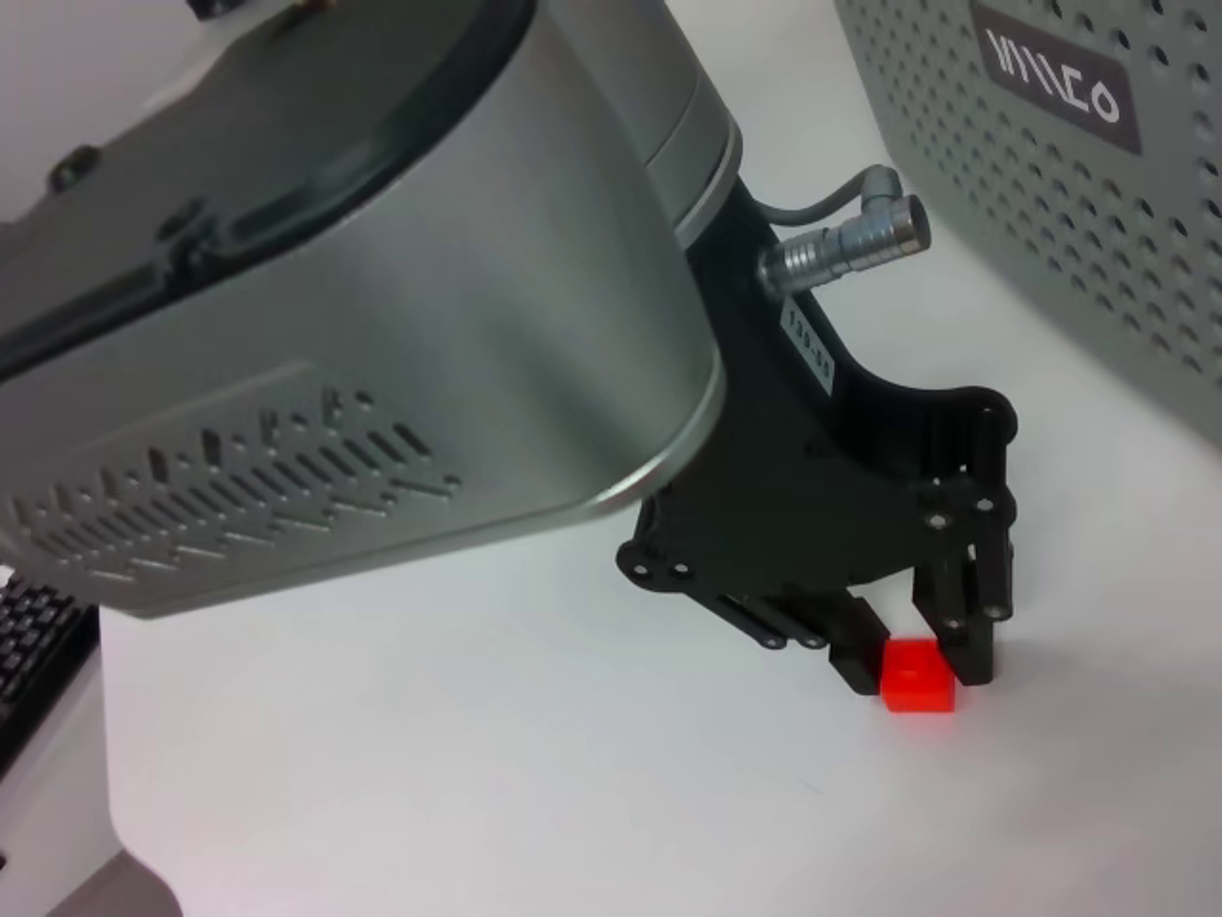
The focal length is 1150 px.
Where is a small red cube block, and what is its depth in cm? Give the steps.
Location: (917, 673)
Edges: (918, 639), (918, 713)
Size in pixels = 713 - 639 = 74 px
True size ≈ 1.8 cm
Depth = focal length · true size / size in pixels = 1150 · 1.8 / 74 = 28.0 cm
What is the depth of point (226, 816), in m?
0.361
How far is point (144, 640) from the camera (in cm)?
43.4
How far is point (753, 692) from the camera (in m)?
0.306
